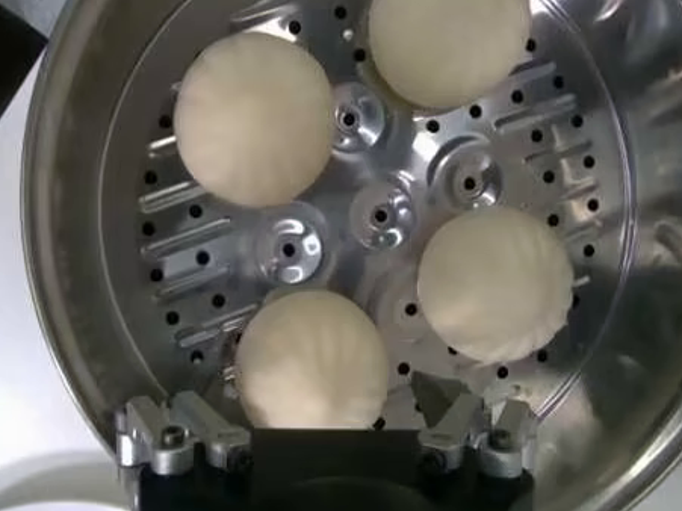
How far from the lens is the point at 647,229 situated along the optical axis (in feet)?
0.87

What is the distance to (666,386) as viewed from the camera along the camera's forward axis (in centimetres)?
22.7

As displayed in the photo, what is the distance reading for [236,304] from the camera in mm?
246

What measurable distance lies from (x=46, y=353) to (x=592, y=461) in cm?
37.0

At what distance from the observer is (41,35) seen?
0.81 metres

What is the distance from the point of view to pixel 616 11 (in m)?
0.24

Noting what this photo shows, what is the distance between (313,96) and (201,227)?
0.09m

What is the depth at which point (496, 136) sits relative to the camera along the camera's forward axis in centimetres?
26.6

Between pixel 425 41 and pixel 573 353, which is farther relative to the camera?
pixel 573 353

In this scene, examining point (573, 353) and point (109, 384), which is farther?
point (573, 353)

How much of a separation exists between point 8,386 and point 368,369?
302 millimetres

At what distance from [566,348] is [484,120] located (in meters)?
0.13

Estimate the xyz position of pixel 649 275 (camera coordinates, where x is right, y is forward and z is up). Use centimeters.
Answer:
(15.4, 26.3, -1.0)

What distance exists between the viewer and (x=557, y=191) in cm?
27.2

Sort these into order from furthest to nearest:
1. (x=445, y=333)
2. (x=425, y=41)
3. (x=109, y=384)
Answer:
1. (x=445, y=333)
2. (x=425, y=41)
3. (x=109, y=384)

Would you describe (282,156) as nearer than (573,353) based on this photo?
Yes

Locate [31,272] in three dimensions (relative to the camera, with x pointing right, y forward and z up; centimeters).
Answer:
(-11.0, 16.5, -0.6)

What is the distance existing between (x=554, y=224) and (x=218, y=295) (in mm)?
181

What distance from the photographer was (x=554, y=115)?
0.27 metres

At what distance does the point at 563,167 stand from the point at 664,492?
0.33 metres

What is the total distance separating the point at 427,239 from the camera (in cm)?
26.0

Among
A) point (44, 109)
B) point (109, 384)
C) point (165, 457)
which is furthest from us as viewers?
point (109, 384)

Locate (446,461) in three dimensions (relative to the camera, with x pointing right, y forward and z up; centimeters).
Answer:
(3.0, 14.5, -6.0)
